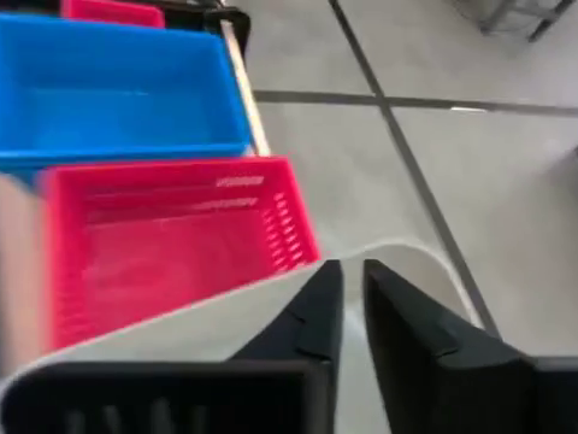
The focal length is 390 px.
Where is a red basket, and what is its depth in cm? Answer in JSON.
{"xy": [172, 230], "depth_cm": 31.1}
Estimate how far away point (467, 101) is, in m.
2.506
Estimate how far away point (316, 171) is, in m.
1.795
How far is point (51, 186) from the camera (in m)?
0.239
